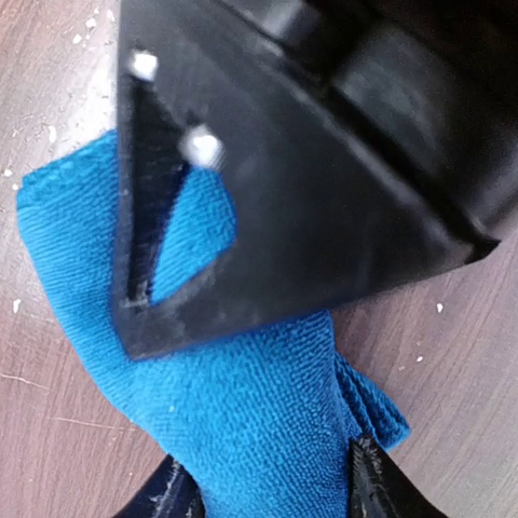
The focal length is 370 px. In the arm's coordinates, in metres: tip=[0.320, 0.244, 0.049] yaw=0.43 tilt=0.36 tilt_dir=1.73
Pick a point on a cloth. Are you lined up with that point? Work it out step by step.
Cloth: at (259, 410)
Spot straight below the gripper: (276, 452)
Gap right in the picture ≈ -0.006 m
Gap up in the picture ≈ 0.026 m
Picture right, in the arm's axes = (cos(yaw), sin(yaw)) = (cos(0.43), sin(0.43)) = (0.909, 0.417)
Picture up, in the arm's axes = (-sin(yaw), cos(yaw)) = (-0.417, 0.909)
Move = gap right × picture right + gap up × picture up = -0.006 × (0.909, 0.417) + 0.026 × (-0.417, 0.909) = (-0.016, 0.021) m
New position = tip + move = (0.320, 0.244) + (-0.016, 0.021) = (0.304, 0.265) m
Length of the move = √((-0.016)² + 0.021²) = 0.026 m
Lined up (within 0.02 m)? 0.026 ≥ 0.02, so no
